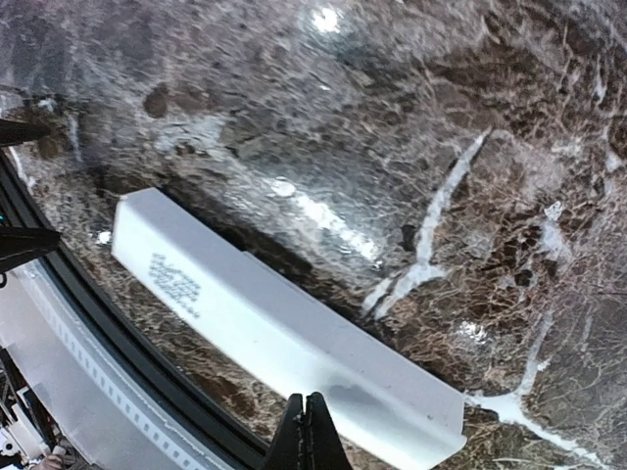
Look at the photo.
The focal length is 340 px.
Could you estimate how far pixel (549, 370) is from the camera?
That's 3.6 inches.
Could you estimate how far pixel (576, 398) is from the camera?
That's 3.4 inches.
Could you estimate how far pixel (220, 160) is from the camera?
That's 4.8 inches.
